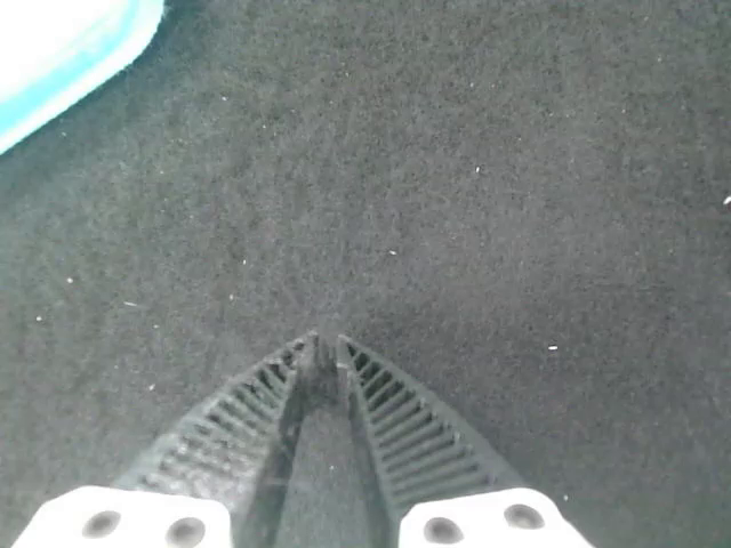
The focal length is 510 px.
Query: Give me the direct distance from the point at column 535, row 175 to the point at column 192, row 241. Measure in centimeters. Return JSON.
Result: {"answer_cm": 9.7}
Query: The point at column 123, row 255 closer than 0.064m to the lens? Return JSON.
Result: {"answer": false}
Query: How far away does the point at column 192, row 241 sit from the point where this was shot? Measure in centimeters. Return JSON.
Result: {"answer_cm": 14.6}
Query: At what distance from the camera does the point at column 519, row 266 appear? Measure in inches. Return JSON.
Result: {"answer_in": 5.4}
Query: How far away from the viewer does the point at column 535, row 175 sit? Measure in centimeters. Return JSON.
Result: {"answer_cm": 13.9}
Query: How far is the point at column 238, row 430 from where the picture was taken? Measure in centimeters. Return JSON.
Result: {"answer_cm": 9.4}
